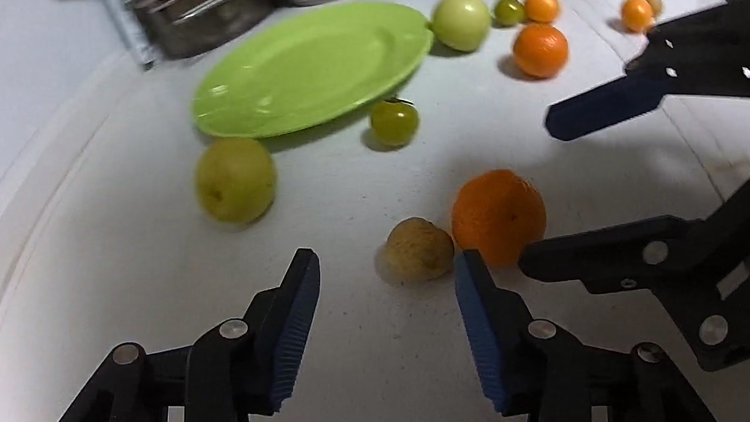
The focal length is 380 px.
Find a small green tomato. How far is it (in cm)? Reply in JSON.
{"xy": [394, 122], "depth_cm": 21.8}
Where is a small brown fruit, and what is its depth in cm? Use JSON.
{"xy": [417, 250], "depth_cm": 15.0}
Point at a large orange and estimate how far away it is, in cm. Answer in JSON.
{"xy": [499, 217], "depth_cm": 13.9}
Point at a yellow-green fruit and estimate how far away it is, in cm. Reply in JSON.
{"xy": [233, 181], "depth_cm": 18.5}
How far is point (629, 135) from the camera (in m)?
0.193
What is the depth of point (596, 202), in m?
0.168
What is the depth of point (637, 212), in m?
0.157
